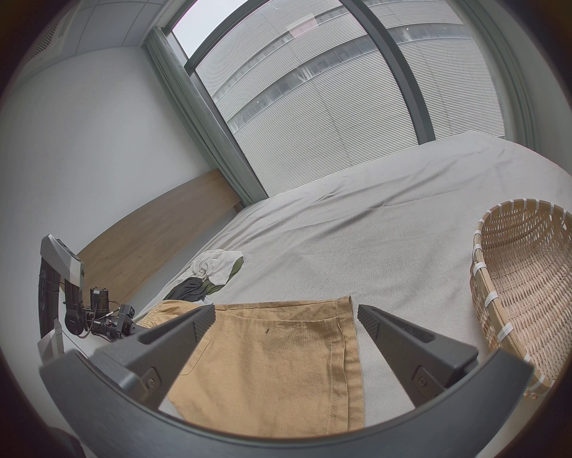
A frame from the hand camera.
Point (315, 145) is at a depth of 106.6 centimeters.
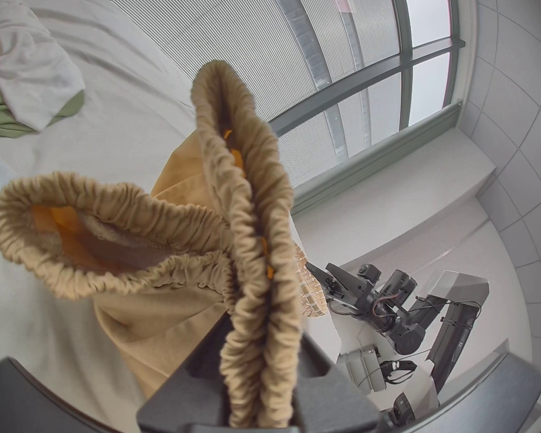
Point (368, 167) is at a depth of 187.1 centimeters.
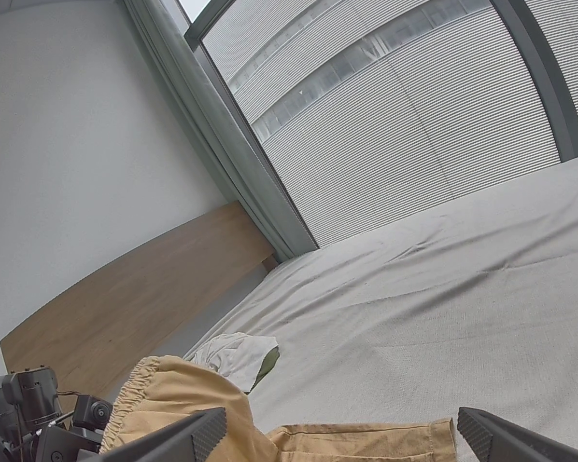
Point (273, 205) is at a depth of 142.0 centimeters.
